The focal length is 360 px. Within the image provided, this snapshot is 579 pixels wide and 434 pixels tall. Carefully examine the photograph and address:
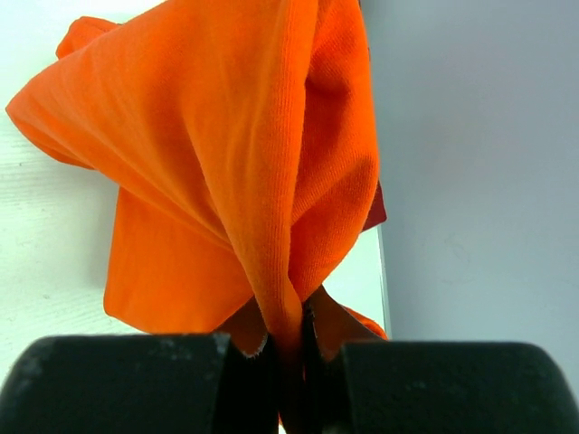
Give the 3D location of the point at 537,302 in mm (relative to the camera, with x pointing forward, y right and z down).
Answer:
(343, 235, 78)

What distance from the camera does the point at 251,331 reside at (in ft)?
0.271

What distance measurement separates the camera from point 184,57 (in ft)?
0.367

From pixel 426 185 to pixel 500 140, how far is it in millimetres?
96

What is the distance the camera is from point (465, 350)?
3.3 cm

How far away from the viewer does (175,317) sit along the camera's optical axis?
185mm

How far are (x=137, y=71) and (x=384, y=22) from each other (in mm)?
381

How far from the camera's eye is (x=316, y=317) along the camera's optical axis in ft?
0.304

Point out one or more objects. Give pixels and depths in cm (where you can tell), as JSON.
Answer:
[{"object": "orange t-shirt", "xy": [227, 136]}, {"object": "grey wall", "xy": [479, 181], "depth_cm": 36.5}]

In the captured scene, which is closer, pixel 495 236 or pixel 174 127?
pixel 174 127

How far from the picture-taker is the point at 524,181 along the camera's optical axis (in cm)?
33.0

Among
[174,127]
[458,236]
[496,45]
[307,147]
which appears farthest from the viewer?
[458,236]

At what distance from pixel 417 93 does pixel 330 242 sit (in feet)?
1.182

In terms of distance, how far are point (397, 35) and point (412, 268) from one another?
0.281m

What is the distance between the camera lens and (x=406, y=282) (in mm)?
467

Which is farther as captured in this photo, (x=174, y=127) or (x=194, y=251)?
(x=194, y=251)

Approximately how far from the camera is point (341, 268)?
1.330ft

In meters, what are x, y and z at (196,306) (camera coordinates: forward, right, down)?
(0.174, -0.049, 0.041)
